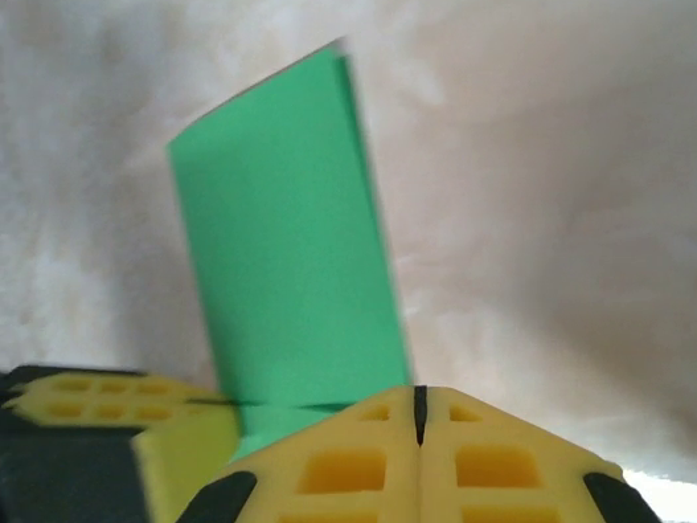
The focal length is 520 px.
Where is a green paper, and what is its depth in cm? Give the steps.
Location: (277, 199)
Edge pixels: (253, 87), (320, 403)
Span in pixels = sqrt((320 - 253)**2 + (403 - 87)**2) = 323 px
True span ~ 9.8 cm
Depth = focal length * true span / span in pixels = 520 * 9.8 / 323 = 15.8 cm
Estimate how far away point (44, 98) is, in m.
0.27
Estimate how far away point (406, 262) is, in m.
0.13
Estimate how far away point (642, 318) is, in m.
0.10
